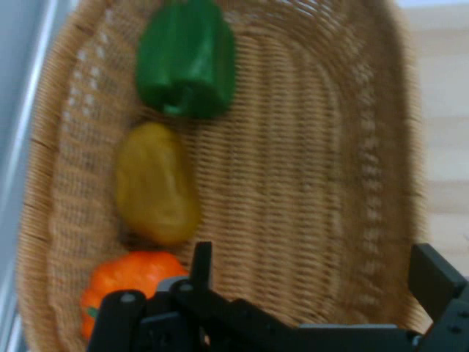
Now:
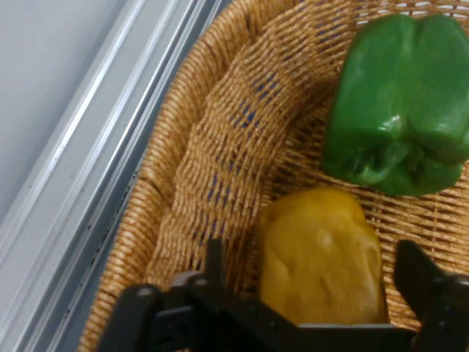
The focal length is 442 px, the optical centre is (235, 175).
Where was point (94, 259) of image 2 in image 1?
hidden
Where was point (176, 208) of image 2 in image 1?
[64, 154]
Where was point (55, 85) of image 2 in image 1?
out of view
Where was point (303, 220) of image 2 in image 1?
[131, 145]
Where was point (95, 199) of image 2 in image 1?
hidden
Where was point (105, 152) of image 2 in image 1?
hidden
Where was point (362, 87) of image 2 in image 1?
[148, 59]
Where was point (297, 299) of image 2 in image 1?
[131, 189]
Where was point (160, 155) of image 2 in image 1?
[40, 126]
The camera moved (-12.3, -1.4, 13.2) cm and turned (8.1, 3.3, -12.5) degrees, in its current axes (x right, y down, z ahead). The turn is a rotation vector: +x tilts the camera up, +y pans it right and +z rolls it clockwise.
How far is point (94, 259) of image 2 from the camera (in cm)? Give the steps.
Same point in image 1: hidden, so can't triangulate
Depth by eye ≈ 33.3 cm
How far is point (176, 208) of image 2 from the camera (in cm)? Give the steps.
Same point in image 1: (64, 154)
Lens distortion: small
With the camera's turn undone = (64, 154) rotated by (-8.1, -3.3, 12.5) degrees = (37, 176)
Shift in x = 37 − 176 = -139 px
Pixels from centre = 37 − 235 = -198 px
Depth = (focal length × move right − pixels from centre × move ahead) / shift = (442 × (-12.3) − (-198) × 13.2) / (-139) = (-5436.6 − (-2613.6)) / (-139) = -2823 / (-139) = 20.3 cm
